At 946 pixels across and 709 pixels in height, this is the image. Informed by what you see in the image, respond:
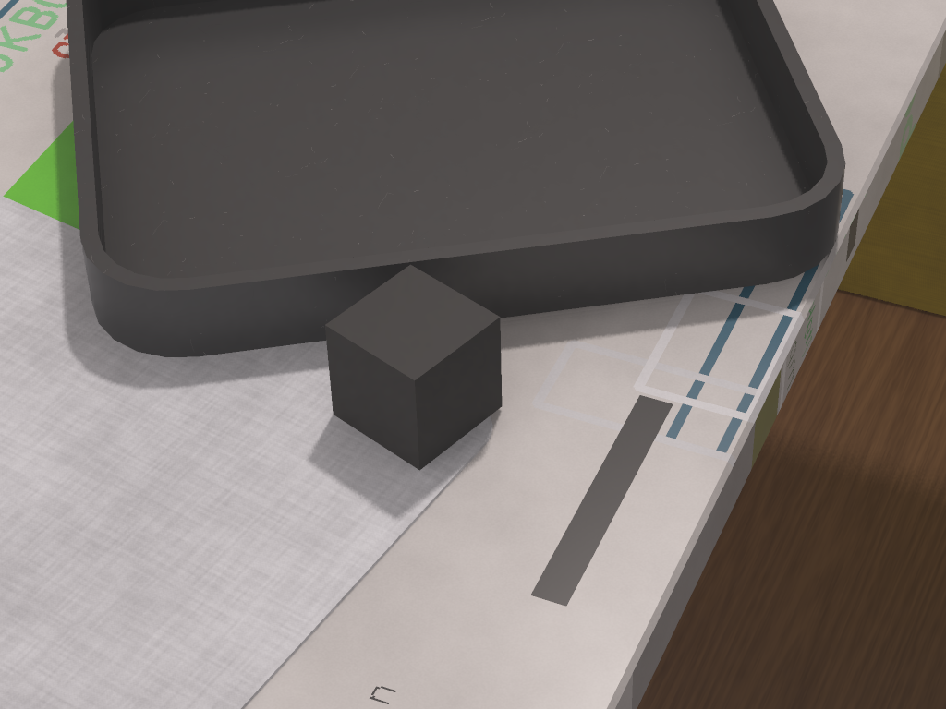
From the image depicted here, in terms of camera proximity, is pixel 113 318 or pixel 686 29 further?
pixel 686 29

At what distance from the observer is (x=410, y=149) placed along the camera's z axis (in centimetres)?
92.6

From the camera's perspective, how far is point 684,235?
0.840m

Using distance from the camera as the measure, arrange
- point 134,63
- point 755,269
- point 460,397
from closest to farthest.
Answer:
point 460,397 < point 755,269 < point 134,63

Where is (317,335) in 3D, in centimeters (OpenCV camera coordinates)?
(-5.8, -0.7, 84.3)

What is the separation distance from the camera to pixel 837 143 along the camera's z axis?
87.3 cm

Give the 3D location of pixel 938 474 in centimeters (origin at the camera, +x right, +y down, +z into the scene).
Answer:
(38.7, 9.9, 189.4)

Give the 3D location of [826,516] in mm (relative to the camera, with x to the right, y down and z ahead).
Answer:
(289, 132, 1861)

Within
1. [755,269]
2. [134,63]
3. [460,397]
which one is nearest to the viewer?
[460,397]

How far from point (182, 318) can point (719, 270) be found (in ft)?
0.658

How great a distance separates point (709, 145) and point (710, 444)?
0.168 metres

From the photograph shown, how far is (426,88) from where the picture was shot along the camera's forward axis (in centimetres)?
95.7

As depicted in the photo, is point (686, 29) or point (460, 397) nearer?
point (460, 397)

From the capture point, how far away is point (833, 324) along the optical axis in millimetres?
2035

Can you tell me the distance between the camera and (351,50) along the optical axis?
38.51 inches

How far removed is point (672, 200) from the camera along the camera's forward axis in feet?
2.942

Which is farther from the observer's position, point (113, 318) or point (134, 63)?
point (134, 63)

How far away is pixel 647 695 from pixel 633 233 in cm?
94.5

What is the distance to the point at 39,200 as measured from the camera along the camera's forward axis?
914 mm

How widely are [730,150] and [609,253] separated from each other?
0.106m

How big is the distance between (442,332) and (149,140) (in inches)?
8.29

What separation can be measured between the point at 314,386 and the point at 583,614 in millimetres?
144

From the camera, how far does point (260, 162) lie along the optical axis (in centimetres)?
92.1
